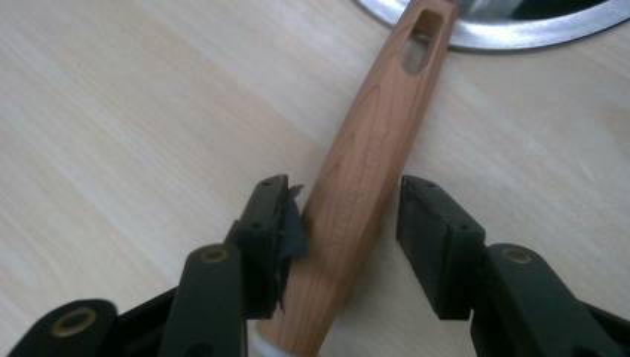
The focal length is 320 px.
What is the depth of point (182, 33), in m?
0.134
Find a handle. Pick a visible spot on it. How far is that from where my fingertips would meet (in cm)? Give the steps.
Where the fingertips would meet: at (339, 197), depth: about 11.2 cm
Handle: at (360, 174), depth: about 9.2 cm
Forward = object depth - fingertip depth = 9.2 - 11.2 = -2.0 cm
Right of the fingertips: about 0.4 cm
Down from the fingertips: about -0.8 cm
Straight-line distance = sqrt(forward^2 + right^2 + down^2) = sqrt((-2.0)^2 + 0.4^2 + (-0.8)^2) = 2.2 cm
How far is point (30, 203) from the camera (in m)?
0.142
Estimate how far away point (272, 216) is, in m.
0.077
